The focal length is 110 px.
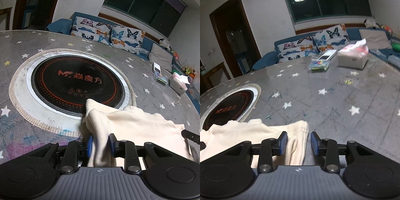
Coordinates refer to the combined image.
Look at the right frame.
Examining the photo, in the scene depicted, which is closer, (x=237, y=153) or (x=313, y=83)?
(x=237, y=153)

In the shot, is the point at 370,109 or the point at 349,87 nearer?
the point at 370,109

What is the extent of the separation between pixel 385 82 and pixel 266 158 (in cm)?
30.6

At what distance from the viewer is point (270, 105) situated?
0.273 m

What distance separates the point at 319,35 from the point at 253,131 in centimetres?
191.0

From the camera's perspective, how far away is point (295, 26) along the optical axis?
211.2cm

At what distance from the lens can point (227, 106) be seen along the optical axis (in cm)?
35.8

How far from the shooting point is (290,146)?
0.135m

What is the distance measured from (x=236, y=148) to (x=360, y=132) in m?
0.164

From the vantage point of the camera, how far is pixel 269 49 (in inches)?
79.73

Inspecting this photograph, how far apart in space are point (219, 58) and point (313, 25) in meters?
2.253

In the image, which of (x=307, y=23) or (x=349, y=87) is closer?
(x=349, y=87)

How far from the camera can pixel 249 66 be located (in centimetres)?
348.1

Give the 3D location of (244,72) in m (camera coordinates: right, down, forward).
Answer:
(-1.665, -0.835, 3.066)

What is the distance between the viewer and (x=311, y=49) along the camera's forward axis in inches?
67.93

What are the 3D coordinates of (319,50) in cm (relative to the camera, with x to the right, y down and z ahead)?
(32.2, -80.2, 171.5)

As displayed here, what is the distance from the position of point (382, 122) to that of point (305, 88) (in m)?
0.202

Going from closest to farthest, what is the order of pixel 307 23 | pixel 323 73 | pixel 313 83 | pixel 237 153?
pixel 237 153
pixel 313 83
pixel 323 73
pixel 307 23

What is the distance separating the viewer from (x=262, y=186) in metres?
0.038

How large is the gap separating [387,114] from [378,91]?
0.075 meters

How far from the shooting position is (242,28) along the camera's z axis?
300.0 cm

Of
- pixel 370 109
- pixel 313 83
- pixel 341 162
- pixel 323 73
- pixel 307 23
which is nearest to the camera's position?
pixel 341 162

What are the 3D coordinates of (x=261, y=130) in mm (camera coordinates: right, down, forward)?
(-61, 48, 171)
